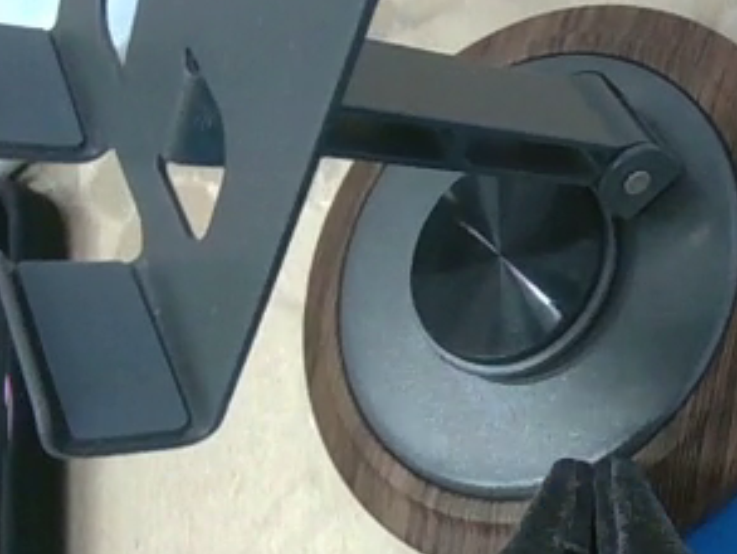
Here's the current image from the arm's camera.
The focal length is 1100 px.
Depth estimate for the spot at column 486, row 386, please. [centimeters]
approx. 16.4 centimeters
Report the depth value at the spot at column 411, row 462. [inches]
approx. 6.7 inches
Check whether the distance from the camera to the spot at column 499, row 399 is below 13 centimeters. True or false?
false
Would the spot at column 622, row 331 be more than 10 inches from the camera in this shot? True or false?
false
